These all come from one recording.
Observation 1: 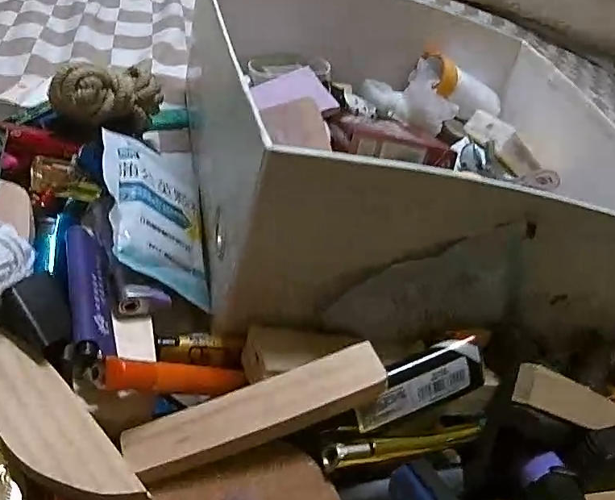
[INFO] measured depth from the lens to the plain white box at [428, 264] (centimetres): 20
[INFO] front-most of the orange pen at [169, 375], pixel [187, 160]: orange pen at [169, 375]
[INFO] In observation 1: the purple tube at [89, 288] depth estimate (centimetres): 18
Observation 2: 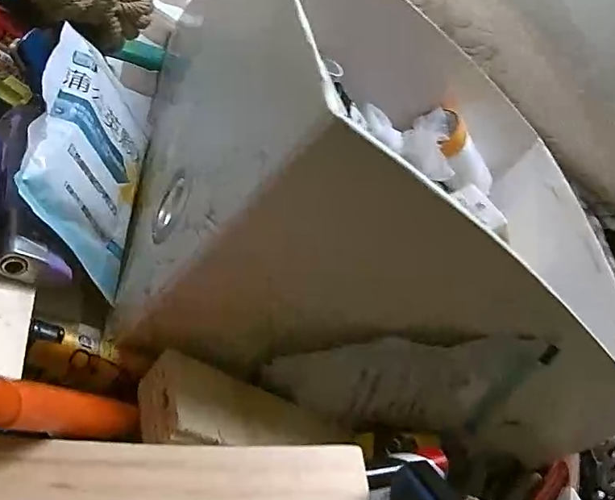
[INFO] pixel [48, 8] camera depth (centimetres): 19
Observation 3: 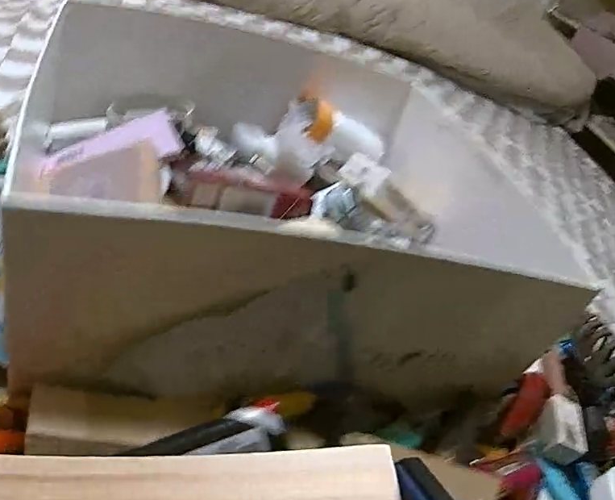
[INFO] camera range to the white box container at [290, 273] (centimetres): 17
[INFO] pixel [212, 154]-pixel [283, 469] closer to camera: pixel [283, 469]
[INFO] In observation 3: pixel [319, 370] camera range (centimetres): 20
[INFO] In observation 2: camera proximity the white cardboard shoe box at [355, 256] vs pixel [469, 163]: white cardboard shoe box at [355, 256]
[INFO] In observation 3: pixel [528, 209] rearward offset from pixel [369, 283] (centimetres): 14
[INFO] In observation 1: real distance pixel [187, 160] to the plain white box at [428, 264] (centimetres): 19
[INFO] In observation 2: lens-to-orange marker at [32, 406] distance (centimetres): 9
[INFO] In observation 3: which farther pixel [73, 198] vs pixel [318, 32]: pixel [318, 32]
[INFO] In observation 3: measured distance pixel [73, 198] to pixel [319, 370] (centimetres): 16
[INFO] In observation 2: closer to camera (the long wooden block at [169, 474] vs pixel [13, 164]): long wooden block at [169, 474]
